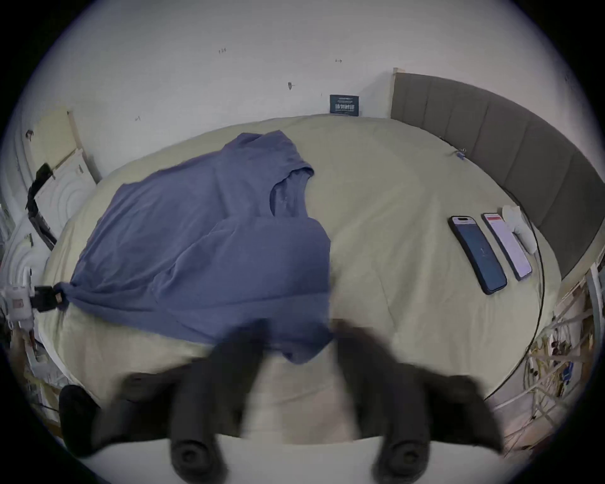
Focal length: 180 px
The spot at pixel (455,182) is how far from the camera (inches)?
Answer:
12.1
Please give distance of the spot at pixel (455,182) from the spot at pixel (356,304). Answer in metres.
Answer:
0.393
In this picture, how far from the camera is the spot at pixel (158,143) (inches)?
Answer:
30.6
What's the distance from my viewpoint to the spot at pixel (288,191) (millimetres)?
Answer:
285
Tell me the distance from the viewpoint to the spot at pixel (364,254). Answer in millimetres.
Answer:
213
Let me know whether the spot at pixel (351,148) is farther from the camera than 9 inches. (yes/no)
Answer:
yes
